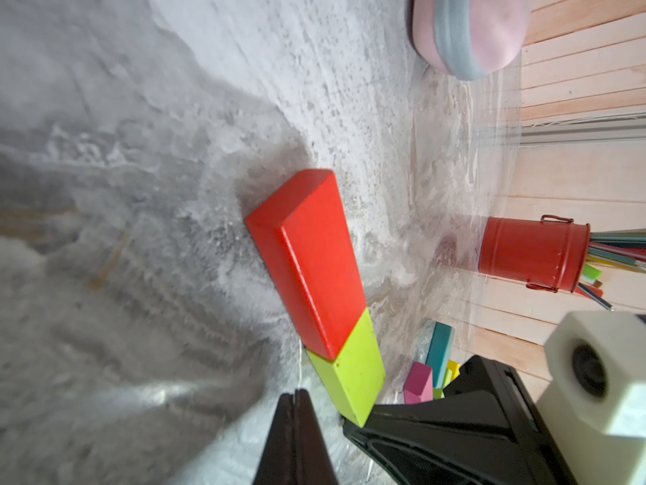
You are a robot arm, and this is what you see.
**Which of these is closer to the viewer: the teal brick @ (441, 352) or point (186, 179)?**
Point (186, 179).

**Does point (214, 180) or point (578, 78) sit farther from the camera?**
Point (578, 78).

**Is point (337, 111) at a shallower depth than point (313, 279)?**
No.

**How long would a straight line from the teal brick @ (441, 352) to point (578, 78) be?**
55.6 cm.

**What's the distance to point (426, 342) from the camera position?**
27.6 cm.

